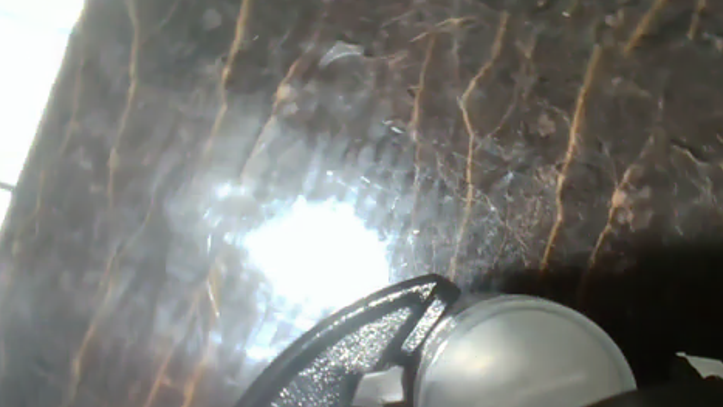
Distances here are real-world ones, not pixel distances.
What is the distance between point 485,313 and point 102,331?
16.4cm

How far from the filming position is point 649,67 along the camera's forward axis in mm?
290

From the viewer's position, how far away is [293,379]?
26.9 cm

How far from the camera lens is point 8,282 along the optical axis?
29.5 cm

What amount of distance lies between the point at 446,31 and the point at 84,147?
0.16m

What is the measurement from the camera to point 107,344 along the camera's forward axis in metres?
0.29

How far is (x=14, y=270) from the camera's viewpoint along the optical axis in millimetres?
295

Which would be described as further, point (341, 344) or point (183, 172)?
point (183, 172)

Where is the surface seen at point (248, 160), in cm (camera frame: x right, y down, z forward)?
(-4.7, -1.8, 29.5)

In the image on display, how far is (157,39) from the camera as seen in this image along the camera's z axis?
302 millimetres

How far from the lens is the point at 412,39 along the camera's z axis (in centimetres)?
29.6

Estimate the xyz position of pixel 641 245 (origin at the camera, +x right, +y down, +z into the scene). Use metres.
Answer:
(0.116, 0.017, 0.283)

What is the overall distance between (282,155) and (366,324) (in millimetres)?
79

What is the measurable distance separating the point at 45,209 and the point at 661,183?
254mm

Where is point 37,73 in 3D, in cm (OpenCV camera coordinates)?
(-13.4, -5.4, 30.4)

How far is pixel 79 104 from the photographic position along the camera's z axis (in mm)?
301

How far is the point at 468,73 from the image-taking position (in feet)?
0.96

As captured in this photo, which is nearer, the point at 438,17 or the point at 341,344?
the point at 341,344

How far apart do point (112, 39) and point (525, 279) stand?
0.20 m

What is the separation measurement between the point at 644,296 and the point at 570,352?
96 mm
